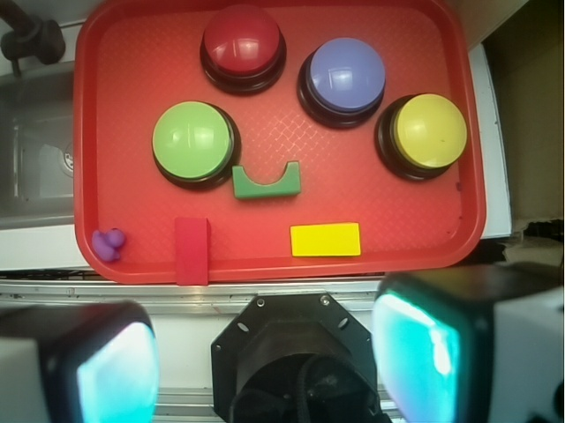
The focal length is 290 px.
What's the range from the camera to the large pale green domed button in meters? From the viewpoint of this photo, the large pale green domed button is 0.254 m away.
